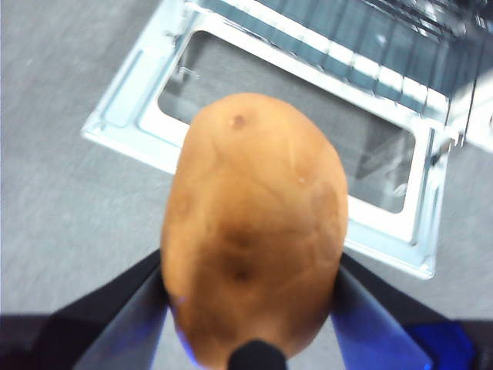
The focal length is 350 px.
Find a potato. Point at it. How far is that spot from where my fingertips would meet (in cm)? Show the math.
Where the fingertips would meet: at (252, 250), depth: about 13.4 cm
Potato: at (256, 219), depth: about 8.3 cm
Forward = object depth - fingertip depth = 8.3 - 13.4 = -5.1 cm
Right of the fingertips: about 0.1 cm
Down from the fingertips: about -1.7 cm
Total distance = sqrt(forward^2 + right^2 + down^2) = sqrt((-5.1)^2 + 0.1^2 + (-1.7)^2) = 5.4 cm
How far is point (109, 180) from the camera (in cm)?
28.2
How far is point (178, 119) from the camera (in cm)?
31.1
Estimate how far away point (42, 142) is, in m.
0.276
